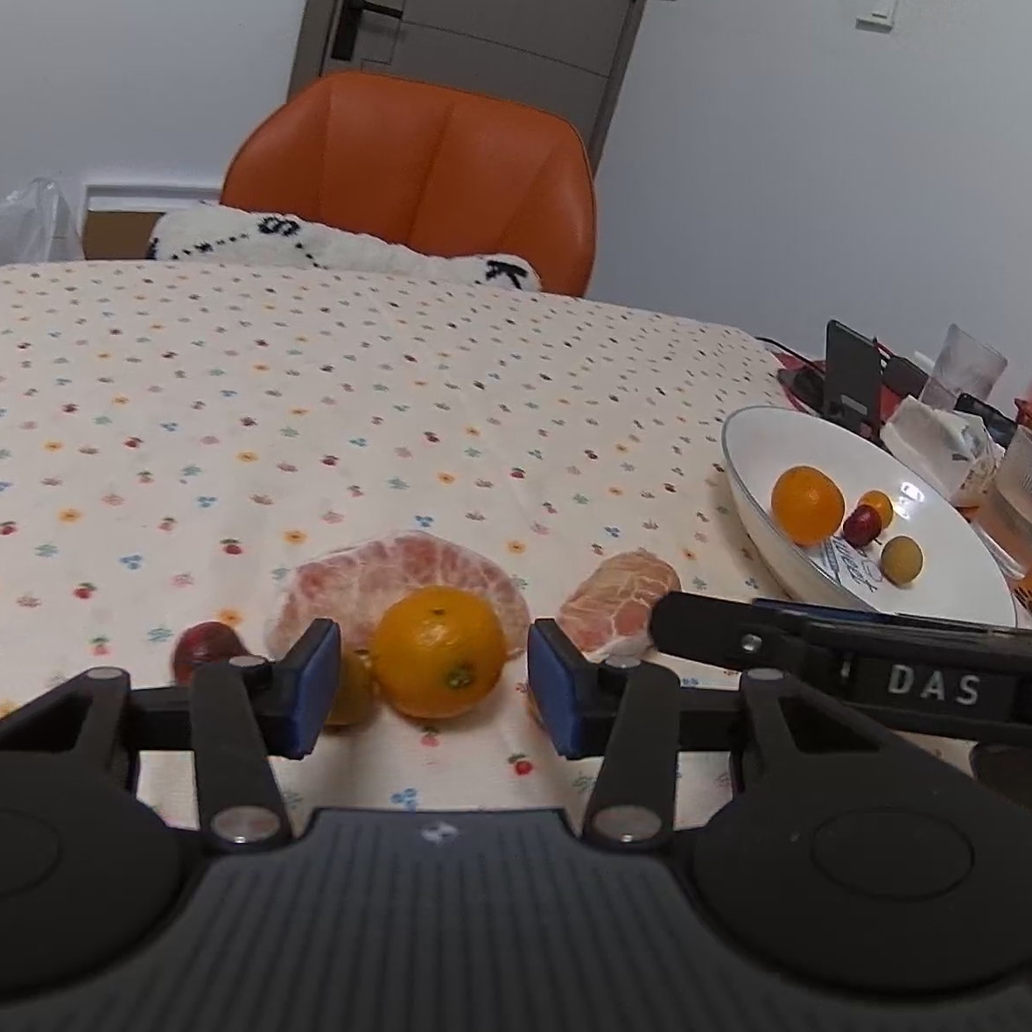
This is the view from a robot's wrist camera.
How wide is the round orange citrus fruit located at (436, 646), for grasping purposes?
3.8 centimetres
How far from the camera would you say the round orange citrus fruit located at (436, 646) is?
17.4 centimetres
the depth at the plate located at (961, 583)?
29.2 centimetres
